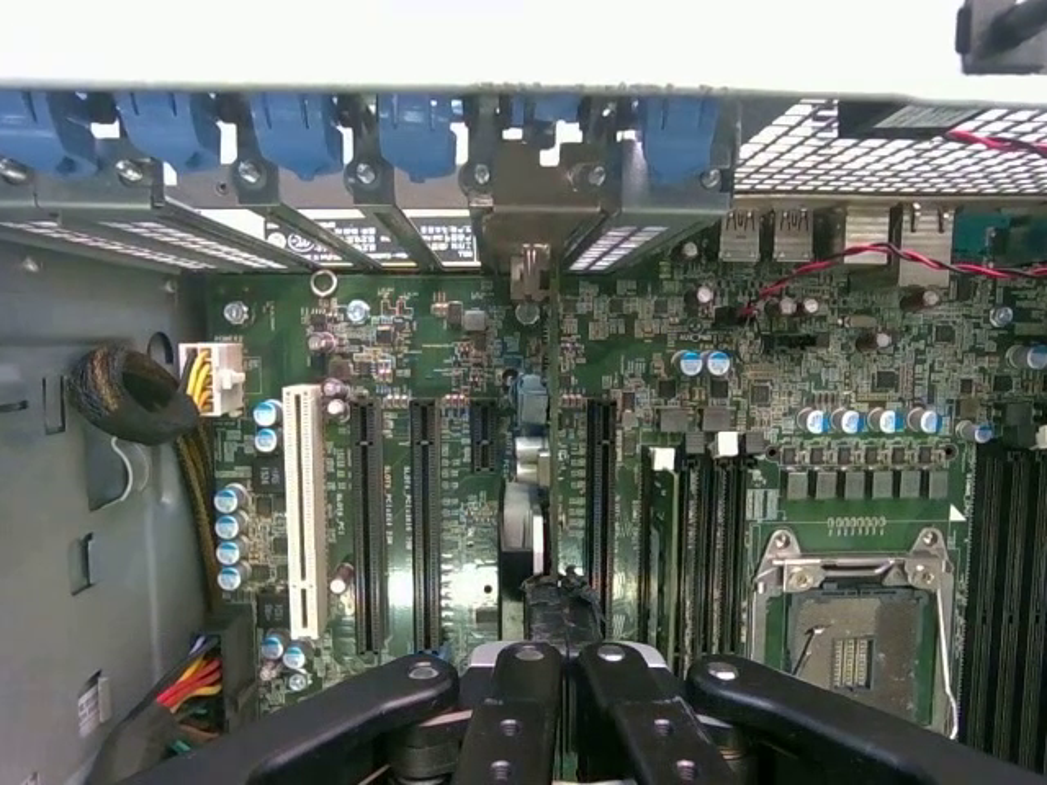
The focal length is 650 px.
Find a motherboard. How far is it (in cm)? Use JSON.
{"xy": [750, 475], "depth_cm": 23.0}
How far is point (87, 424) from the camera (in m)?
0.169
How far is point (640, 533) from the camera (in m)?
0.230
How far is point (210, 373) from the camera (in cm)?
19.7
